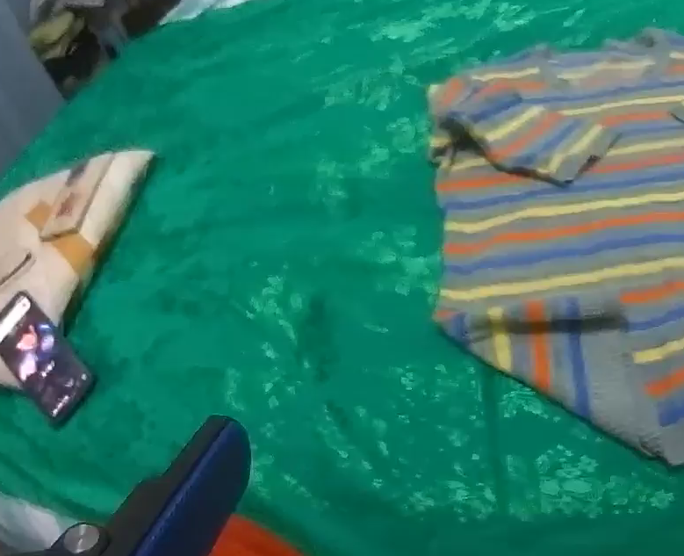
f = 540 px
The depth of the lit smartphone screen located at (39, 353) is 51.8 cm.
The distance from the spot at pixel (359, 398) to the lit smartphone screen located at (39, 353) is 36.6 cm.
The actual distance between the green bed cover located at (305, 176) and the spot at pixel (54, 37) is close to 190.9 cm.
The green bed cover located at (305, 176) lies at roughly 59.7 cm from the camera.
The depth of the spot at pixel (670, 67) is 50.0 cm.
